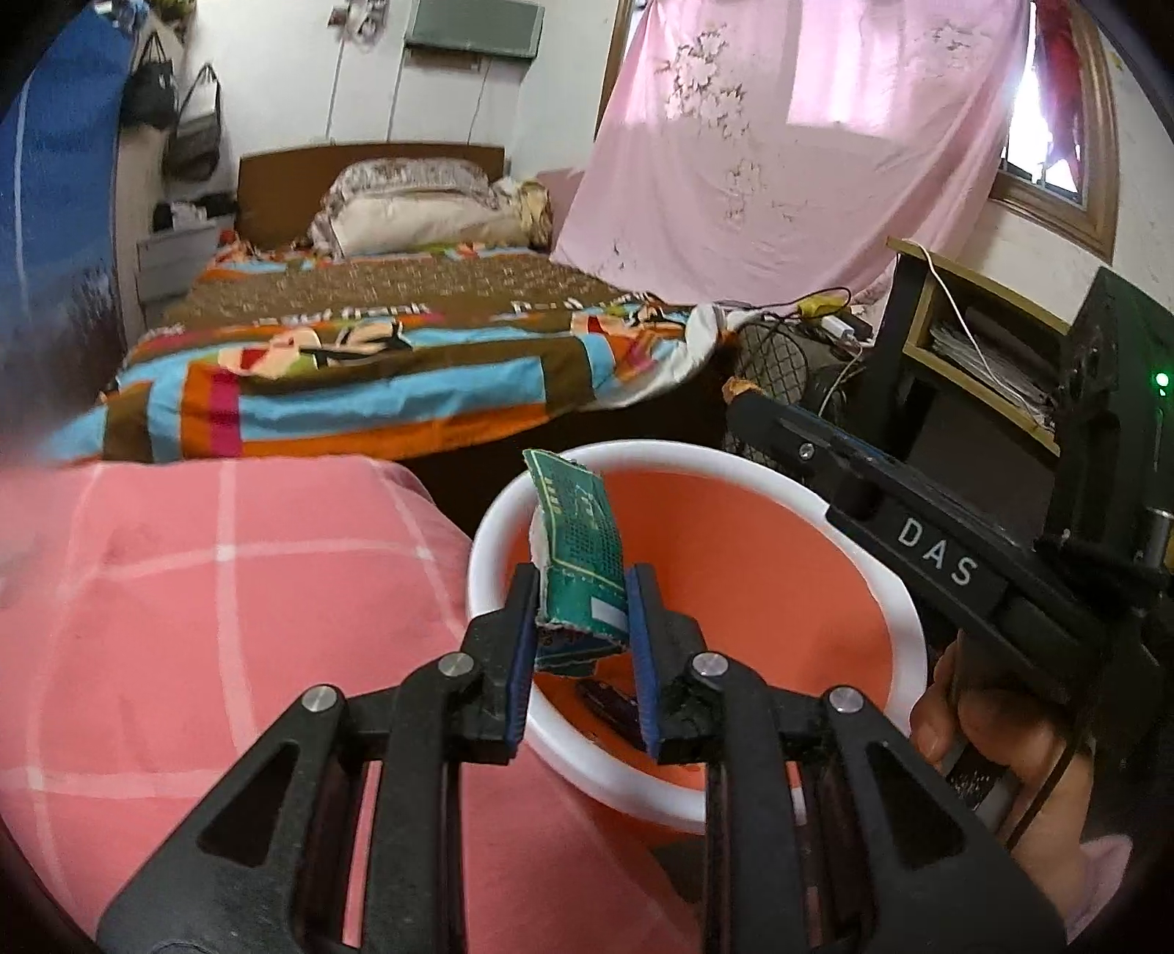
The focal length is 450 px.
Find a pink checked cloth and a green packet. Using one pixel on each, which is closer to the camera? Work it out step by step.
Pink checked cloth: at (307, 584), depth ≈ 16.2 cm
Green packet: at (577, 551), depth ≈ 11.4 cm
Depths: 11.4 < 16.2
Answer: green packet
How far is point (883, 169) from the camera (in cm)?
64.4
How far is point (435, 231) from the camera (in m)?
1.59
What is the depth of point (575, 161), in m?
1.61
